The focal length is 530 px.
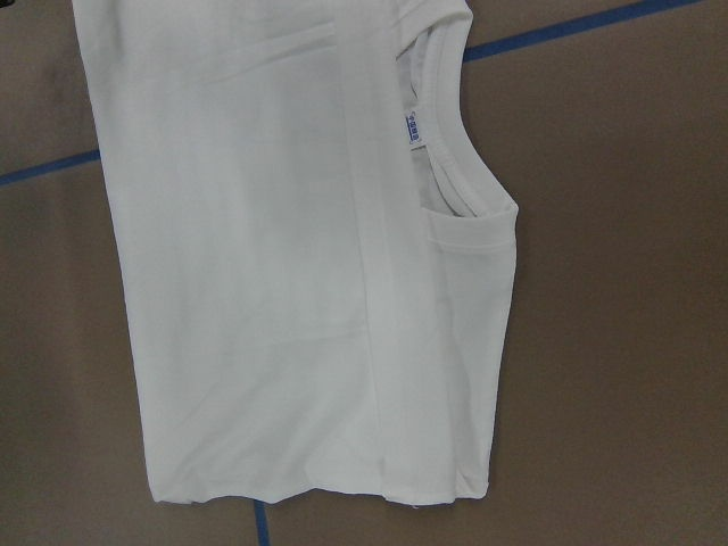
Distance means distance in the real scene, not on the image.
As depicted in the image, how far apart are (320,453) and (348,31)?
0.336 metres

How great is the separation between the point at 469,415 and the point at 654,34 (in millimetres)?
292

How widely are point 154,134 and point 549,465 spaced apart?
42.4 centimetres

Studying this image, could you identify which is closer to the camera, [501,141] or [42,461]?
[501,141]

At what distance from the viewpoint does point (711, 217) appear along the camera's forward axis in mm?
342

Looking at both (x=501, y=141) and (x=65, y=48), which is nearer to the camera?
(x=501, y=141)

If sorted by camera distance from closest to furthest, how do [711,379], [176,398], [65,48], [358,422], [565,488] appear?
[711,379], [565,488], [358,422], [176,398], [65,48]

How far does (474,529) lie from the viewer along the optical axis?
390 mm

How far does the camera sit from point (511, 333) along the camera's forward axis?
14.99 inches

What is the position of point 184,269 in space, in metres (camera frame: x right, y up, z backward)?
(-0.159, 0.002, -0.463)

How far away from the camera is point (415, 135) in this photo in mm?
396

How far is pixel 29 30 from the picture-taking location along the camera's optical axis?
1.706 ft

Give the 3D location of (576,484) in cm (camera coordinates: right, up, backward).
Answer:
(14.8, -14.9, -36.9)

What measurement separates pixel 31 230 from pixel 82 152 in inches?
3.84

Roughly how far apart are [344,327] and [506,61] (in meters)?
0.232

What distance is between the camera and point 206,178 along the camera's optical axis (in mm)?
455

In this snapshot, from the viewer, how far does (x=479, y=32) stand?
1.265 ft

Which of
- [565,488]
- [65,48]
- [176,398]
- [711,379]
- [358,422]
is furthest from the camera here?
[65,48]

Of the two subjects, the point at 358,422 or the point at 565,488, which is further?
the point at 358,422

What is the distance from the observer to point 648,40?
1.153 ft

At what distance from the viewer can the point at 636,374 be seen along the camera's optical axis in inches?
14.02

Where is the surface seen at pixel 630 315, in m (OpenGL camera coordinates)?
(0.180, -0.030, -0.357)

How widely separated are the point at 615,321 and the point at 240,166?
31.5 centimetres
